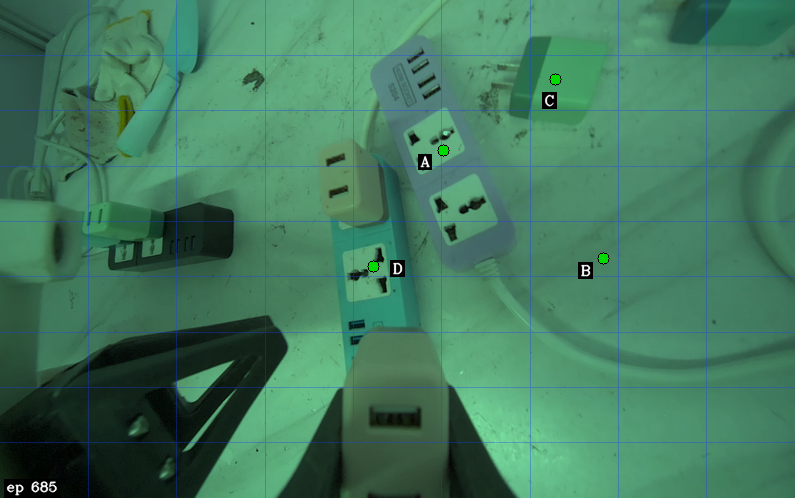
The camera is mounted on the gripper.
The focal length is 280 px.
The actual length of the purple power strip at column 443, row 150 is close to 15.7 cm.
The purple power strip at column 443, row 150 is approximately 4.8 cm in width.
